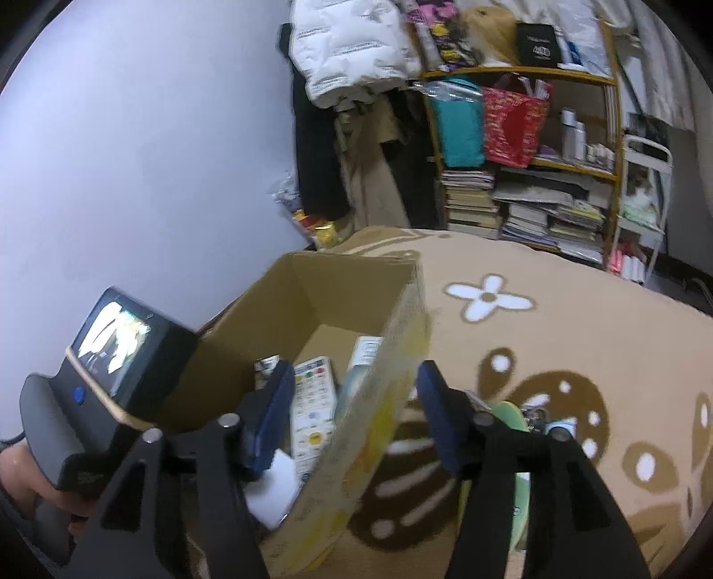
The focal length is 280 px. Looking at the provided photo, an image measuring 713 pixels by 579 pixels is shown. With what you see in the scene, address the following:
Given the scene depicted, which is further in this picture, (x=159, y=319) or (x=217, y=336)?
(x=217, y=336)

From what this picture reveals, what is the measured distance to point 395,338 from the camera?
0.167 metres

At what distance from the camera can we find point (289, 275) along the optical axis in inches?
10.69

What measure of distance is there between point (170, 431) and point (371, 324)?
0.718 ft

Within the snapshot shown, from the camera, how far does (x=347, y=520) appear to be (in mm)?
156

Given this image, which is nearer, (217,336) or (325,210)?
(217,336)

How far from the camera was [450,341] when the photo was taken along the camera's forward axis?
0.866ft

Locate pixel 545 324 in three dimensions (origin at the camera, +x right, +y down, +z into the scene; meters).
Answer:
(0.201, 0.032, 0.242)

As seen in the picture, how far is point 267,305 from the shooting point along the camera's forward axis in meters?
0.252

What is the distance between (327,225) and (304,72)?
60.7cm

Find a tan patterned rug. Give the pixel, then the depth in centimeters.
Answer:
(512, 356), 22.8 centimeters

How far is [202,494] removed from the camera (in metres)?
0.042

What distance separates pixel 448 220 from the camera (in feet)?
3.293

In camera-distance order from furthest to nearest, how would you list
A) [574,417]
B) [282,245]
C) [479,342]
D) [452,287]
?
[282,245] > [452,287] > [479,342] > [574,417]

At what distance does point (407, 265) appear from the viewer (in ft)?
0.675

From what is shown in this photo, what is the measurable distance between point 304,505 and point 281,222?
3.828ft

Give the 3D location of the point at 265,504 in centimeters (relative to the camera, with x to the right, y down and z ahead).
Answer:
(-6.7, 15.4, 15.0)

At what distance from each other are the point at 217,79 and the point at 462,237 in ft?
3.483
